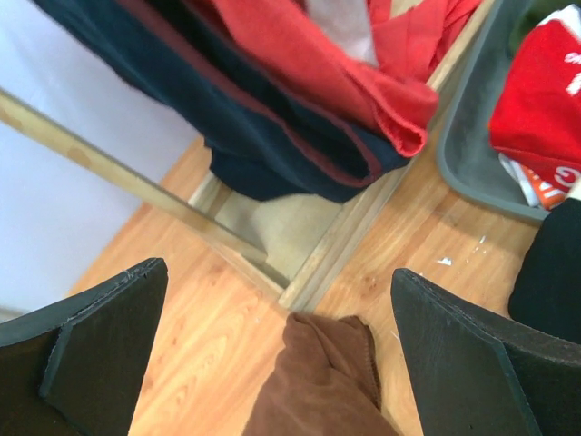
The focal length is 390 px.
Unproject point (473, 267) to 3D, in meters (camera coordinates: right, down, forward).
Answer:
(0.183, 0.050, 0.396)

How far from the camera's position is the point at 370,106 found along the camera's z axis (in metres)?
0.306

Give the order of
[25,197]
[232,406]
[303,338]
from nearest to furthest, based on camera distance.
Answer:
[303,338]
[232,406]
[25,197]

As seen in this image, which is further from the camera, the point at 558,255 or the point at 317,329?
the point at 317,329

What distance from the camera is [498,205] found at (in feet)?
1.148

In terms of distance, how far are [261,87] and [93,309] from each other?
20.6cm

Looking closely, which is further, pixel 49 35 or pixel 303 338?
pixel 49 35

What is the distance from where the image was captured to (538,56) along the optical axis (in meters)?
0.342

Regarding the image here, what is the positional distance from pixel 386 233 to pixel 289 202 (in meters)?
0.145

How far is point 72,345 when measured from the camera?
0.081m

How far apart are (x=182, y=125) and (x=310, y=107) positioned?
468 millimetres

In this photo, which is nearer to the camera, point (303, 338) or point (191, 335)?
point (303, 338)

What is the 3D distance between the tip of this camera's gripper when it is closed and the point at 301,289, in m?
0.280

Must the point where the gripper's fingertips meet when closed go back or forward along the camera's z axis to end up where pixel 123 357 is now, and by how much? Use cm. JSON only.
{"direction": "back", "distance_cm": 4.1}

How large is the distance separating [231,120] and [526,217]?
10.56 inches

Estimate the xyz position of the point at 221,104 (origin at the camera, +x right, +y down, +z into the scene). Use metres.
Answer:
(-0.053, -0.086, 0.299)

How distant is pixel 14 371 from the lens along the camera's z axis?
0.209 ft

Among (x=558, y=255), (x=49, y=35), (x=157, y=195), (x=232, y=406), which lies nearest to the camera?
(x=558, y=255)

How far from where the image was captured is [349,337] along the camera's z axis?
0.396m

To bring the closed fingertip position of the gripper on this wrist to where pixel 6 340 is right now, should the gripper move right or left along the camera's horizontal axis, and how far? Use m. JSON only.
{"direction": "left", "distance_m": 0.046}

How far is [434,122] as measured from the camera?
1.438ft

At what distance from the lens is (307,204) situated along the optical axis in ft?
1.710

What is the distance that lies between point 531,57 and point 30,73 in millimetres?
579

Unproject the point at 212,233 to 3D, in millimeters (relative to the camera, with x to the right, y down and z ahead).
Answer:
(-87, 18, 434)

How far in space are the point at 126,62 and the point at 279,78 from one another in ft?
0.326

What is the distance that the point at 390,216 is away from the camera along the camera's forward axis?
0.462 meters

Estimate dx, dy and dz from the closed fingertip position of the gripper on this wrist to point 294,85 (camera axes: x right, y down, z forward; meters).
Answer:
(0.008, -0.109, 0.117)
